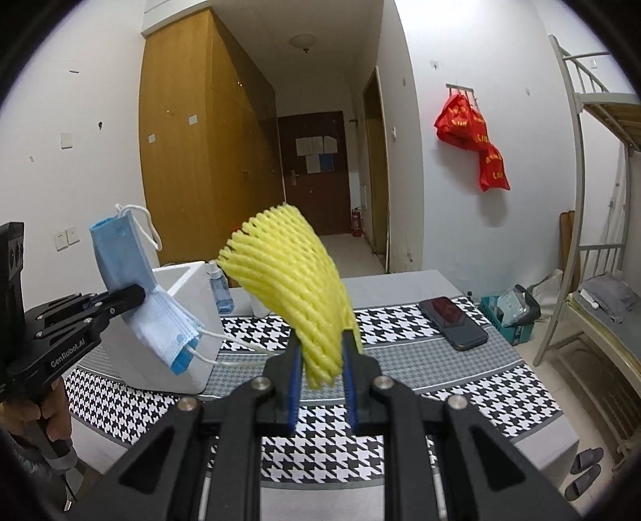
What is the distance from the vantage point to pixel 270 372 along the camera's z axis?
8.6 cm

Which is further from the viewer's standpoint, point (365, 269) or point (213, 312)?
point (365, 269)

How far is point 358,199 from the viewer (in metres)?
3.85

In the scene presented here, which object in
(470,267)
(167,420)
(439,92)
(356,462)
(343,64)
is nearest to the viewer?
(167,420)

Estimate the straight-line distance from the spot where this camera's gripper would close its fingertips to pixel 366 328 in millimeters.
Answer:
342

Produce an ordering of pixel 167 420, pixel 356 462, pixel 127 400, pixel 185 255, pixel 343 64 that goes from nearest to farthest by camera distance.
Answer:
pixel 167 420 < pixel 356 462 < pixel 127 400 < pixel 185 255 < pixel 343 64

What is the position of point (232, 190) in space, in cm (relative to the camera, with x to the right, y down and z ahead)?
(-67.4, -63.0, 171.4)

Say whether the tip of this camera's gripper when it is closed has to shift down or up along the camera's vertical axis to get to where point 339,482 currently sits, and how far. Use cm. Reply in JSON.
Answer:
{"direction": "down", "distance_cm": 18.7}

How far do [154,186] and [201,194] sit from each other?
41.0cm

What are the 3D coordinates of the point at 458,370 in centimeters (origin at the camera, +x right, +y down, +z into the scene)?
(21.2, 15.1, 31.5)

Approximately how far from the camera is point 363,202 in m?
3.46

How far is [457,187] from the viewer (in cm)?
123.2

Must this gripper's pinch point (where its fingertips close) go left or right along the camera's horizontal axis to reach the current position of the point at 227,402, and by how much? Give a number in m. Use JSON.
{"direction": "left", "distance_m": 0.030}

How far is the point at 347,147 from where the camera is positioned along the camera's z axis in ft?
11.52

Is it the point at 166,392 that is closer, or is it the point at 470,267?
the point at 166,392

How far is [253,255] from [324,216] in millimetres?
3926

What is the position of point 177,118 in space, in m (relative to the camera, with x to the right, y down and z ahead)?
(-0.949, -1.017, 1.177)

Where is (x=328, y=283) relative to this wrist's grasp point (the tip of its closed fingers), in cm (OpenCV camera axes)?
(0.3, -3.1, 0.1)

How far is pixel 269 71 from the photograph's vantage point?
238.2 cm

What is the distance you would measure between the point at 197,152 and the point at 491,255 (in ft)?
6.74

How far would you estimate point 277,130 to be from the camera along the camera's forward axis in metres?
3.35

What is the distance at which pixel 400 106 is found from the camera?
53.16 inches

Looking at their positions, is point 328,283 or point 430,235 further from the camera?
point 430,235

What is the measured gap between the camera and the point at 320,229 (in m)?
4.05

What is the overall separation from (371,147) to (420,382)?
276.1cm

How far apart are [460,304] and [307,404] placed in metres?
0.39

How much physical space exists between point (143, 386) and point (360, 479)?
1.197ft
